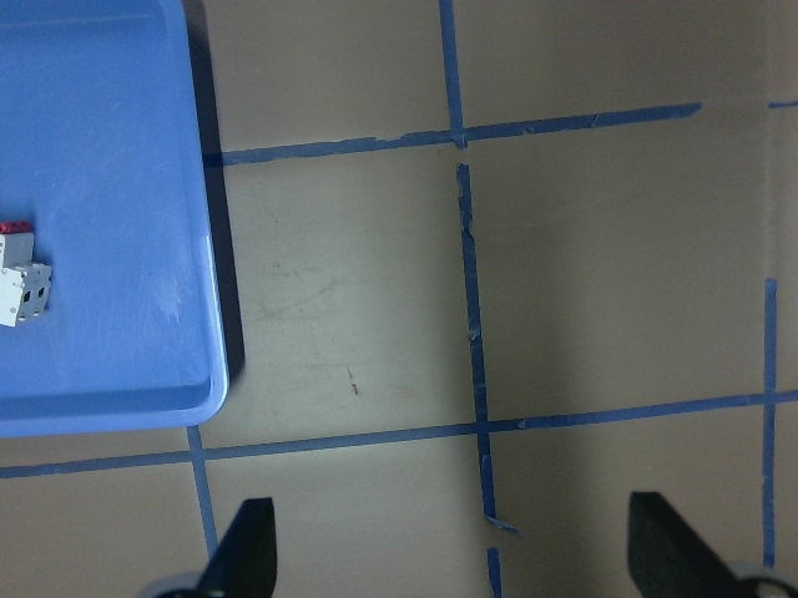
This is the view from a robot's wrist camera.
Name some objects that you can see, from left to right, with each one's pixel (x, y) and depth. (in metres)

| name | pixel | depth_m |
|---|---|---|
| red plastic block | [16, 226] | 0.431 |
| white block with holes | [24, 283] | 0.424 |
| blue plastic tray | [100, 150] | 0.439 |

